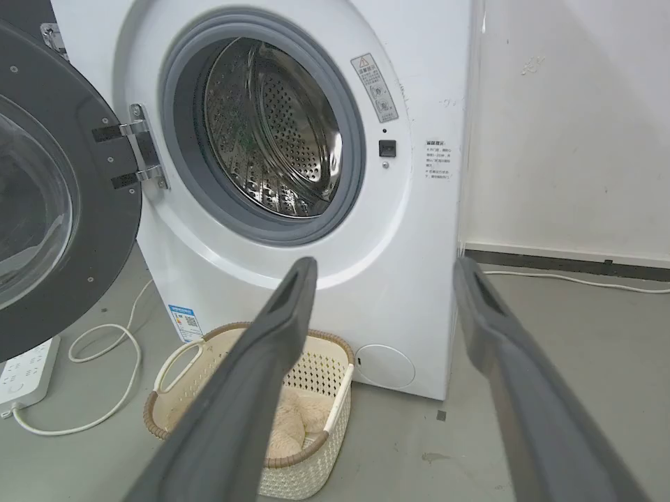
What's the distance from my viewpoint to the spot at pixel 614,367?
Somewhere near 64.4 cm.
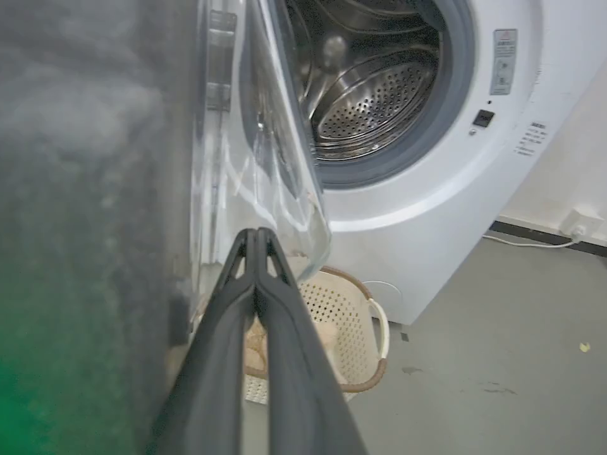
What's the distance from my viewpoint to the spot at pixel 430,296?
Somewhere near 66.5 cm.
